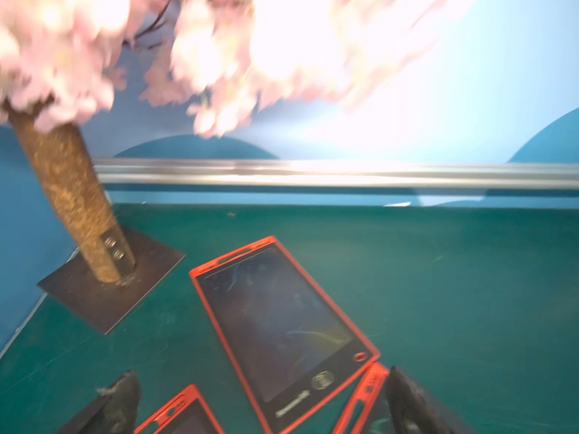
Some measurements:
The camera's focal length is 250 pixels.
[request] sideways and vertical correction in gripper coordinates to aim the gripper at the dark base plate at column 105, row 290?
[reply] You'd move 20.6 centimetres to the left and 12.3 centimetres down.
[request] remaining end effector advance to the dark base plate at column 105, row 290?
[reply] The dark base plate at column 105, row 290: 19.3 centimetres.
